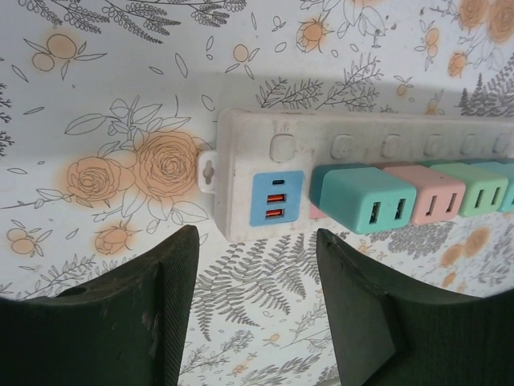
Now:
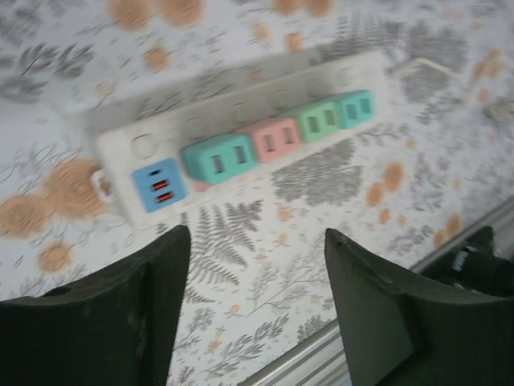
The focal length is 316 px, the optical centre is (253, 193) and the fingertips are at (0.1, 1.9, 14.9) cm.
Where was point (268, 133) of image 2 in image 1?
[436, 194]
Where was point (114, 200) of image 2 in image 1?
[210, 192]
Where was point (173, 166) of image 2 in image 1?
[299, 182]
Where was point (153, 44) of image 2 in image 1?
[318, 14]
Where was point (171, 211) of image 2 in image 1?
[275, 230]
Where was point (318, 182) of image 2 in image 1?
[408, 228]
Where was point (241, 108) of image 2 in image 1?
[395, 142]
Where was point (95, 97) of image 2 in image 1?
[229, 60]
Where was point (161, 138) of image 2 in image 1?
[303, 145]
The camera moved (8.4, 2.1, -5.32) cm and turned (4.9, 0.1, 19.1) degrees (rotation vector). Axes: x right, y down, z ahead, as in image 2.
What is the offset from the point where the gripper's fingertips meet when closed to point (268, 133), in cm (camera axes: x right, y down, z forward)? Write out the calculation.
Same point in image 1: (436, 194)
Lens distortion: small
Corrected for the turn = (436, 194) rotated by (-4.9, -0.1, -19.1) degrees = (429, 161)
Shift in x = 429 - 268 = 161 px
Pixels from centre = 429 - 253 = 176 px
Depth = (focal length * move right - pixels from centre * move ahead) / shift = (316 * 8.4 - 176 * (-5.32)) / 161 = (2654.4 - (-936.32)) / 161 = 3590.72 / 161 = 22.3 cm
Right of the camera = (x - centre x) * depth / focal length = (268 - 253) * 22.3 / 316 = 1.1 cm
Down from the camera = (y - centre y) * depth / focal length = (133 - 193) * 22.3 / 316 = -4.2 cm
Offset = (right, down, depth) - fingertips = (1.1, -4.2, 22.3) - (0.1, 1.9, 14.9) = (1.0, -6.1, 7.4) cm
Between the fingers? no
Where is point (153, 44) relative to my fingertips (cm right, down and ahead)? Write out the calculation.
Same point in image 1: (318, 14)
Lens distortion: small
Corrected for the turn = (318, 14) rotated by (-4.9, -0.1, -19.1) degrees = (260, 37)
Shift in x = 260 - 153 = 107 px
Pixels from centre = 260 - 253 = 7 px
Depth = (focal length * move right - pixels from centre * move ahead) / shift = (316 * 8.4 - 7 * (-5.32)) / 107 = (2654.4 - (-37.24)) / 107 = 2691.64 / 107 = 25.2 cm
Right of the camera ≈ -8.0 cm
Down from the camera ≈ -12.0 cm
Offset = (right, down, depth) - fingertips = (-8.0, -12.0, 25.2) - (0.1, 1.9, 14.9) = (-8.1, -13.9, 10.3) cm
Between the fingers? no
